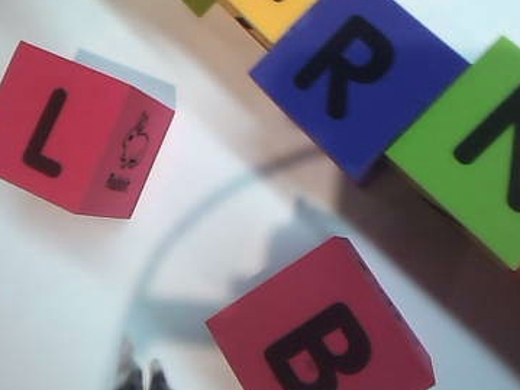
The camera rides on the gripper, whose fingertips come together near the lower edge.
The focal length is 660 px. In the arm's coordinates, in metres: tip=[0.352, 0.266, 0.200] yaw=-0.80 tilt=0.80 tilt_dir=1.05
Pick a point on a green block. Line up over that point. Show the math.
Green block: pixel (472, 187)
Where the gripper would land: (281, 328)
Offset right in the picture ~ 0.057 m
Offset up in the picture ~ 0.043 m
Picture right, in the arm's axes = (cos(yaw), sin(yaw)) = (cos(-0.80), sin(-0.80)) = (0.697, -0.717)
Picture up, in the arm's axes = (-sin(yaw), cos(yaw)) = (0.717, 0.697)
Move = offset right * picture right + offset up * picture up = 0.057 * (0.697, -0.717) + 0.043 * (0.717, 0.697) = (0.071, -0.011) m
New position = tip + move = (0.352, 0.266) + (0.071, -0.011) = (0.423, 0.255) m
Distance to move = sqrt(0.071**2 + (-0.011)**2) = 0.072 m
Lined up already (within 0.02 m)? 0.072 >= 0.02, so no
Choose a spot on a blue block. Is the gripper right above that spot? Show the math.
Blue block: pixel (357, 68)
Where the gripper would land: (281, 328)
Offset right in the picture ~ 0.025 m
Offset up in the picture ~ 0.082 m
Picture right, in the arm's axes = (cos(yaw), sin(yaw)) = (cos(-0.80), sin(-0.80)) = (0.697, -0.717)
Picture up, in the arm's axes = (-sin(yaw), cos(yaw)) = (0.717, 0.697)
Move = offset right * picture right + offset up * picture up = 0.025 * (0.697, -0.717) + 0.082 * (0.717, 0.697) = (0.076, 0.039) m
New position = tip + move = (0.352, 0.266) + (0.076, 0.039) = (0.428, 0.305) m
Distance to move = sqrt(0.076**2 + 0.039**2) = 0.085 m
Lined up (within 0.02 m)? 0.085 >= 0.02, so no
